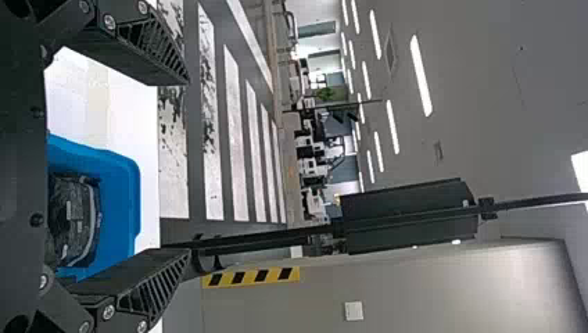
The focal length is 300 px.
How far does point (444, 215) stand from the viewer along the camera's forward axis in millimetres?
1571

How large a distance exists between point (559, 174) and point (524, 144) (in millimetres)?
398

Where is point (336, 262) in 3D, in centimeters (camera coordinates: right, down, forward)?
(29.5, 77.0, 236.6)

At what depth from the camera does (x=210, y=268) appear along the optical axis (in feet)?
8.268

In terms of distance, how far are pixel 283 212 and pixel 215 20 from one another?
411.1 centimetres

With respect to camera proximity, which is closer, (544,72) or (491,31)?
(544,72)

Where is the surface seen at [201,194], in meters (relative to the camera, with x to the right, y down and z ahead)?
(-0.853, 0.263, 2.648)

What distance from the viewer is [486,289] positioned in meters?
2.137

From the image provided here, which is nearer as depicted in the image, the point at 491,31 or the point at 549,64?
the point at 549,64

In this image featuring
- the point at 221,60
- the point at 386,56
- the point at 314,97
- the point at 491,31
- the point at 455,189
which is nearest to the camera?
the point at 455,189

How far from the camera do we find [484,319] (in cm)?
210.2

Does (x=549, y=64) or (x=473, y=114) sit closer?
(x=549, y=64)

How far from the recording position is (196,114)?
2749mm

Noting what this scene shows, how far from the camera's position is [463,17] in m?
3.145

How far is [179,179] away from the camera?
2.293 meters

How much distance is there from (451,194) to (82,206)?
5.525ft

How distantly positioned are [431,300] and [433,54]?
3.262 meters

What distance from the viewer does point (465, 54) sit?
3.221m

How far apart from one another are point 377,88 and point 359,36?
1.409 metres

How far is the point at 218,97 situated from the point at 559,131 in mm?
3029

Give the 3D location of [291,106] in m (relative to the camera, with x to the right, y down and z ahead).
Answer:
(-0.179, -1.548, 7.919)

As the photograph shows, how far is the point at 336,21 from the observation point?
786.5cm

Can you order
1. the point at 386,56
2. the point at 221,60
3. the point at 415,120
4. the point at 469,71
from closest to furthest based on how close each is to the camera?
1. the point at 469,71
2. the point at 221,60
3. the point at 415,120
4. the point at 386,56
